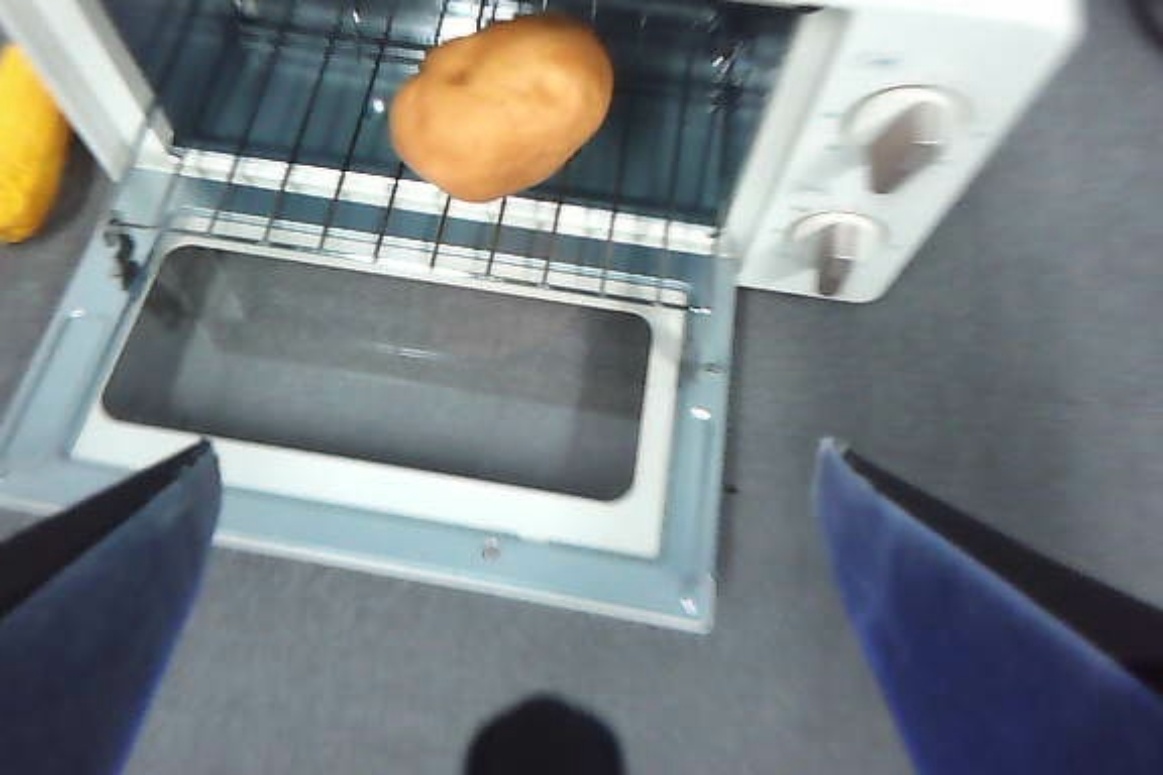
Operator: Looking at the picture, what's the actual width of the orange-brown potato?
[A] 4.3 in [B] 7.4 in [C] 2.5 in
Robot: C
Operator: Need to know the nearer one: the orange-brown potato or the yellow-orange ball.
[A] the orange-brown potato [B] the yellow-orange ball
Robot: A
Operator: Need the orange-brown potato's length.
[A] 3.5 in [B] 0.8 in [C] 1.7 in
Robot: A
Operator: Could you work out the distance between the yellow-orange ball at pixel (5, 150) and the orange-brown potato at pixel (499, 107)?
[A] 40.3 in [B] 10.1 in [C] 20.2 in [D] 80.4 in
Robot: B
